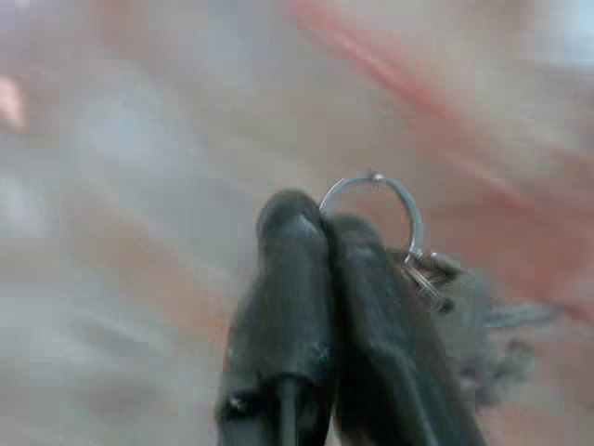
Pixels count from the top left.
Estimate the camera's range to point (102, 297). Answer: approx. 215 millimeters
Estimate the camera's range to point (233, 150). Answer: approx. 184 millimeters
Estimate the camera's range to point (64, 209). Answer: approx. 193 millimeters
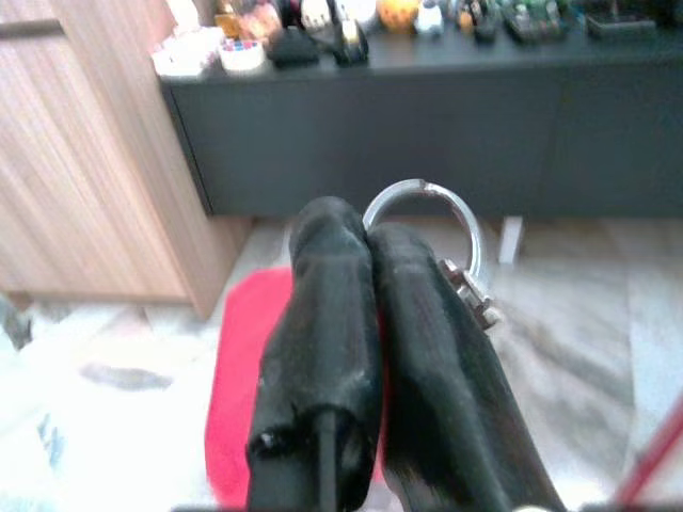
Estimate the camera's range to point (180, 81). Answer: approx. 884 millimeters
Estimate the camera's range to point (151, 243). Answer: approx. 968 millimeters
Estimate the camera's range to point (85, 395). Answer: approx. 995 millimeters
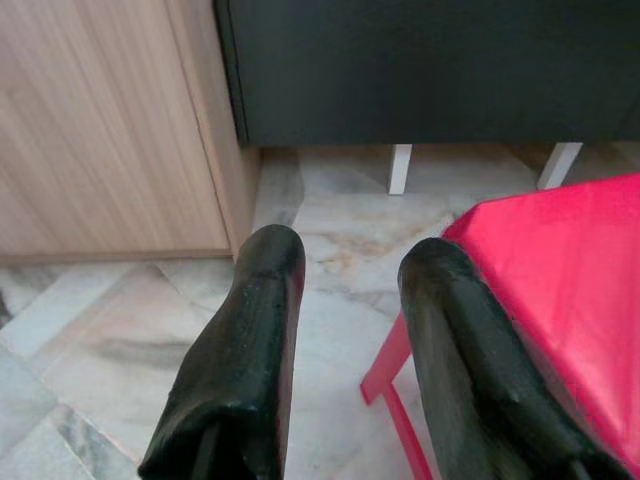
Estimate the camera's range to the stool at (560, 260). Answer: approx. 337 millimeters
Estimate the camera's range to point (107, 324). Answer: approx. 821 millimeters
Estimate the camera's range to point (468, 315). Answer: approx. 68 millimeters
